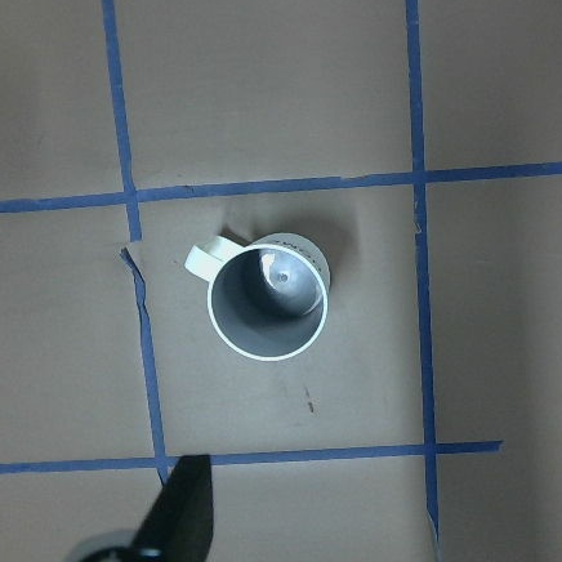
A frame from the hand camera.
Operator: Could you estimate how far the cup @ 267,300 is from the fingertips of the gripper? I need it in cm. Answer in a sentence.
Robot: Measured from the fingertips, the cup @ 267,300 is 36.1 cm away.
